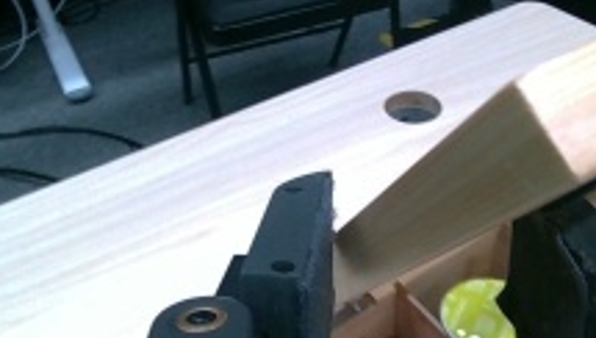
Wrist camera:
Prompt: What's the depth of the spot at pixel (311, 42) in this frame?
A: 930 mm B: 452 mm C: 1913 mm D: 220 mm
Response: C

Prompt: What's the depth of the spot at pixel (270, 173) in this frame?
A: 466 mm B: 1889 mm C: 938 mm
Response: A

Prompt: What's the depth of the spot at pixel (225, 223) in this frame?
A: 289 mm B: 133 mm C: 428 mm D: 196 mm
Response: C

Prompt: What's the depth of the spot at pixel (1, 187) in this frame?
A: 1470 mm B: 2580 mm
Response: A

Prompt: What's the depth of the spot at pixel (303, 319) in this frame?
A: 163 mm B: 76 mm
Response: B

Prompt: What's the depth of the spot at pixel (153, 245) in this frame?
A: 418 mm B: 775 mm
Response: A

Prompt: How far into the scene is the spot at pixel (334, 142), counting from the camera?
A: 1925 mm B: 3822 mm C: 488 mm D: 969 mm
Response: C

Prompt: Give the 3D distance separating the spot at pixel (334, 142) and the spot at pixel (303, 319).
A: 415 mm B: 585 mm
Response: A

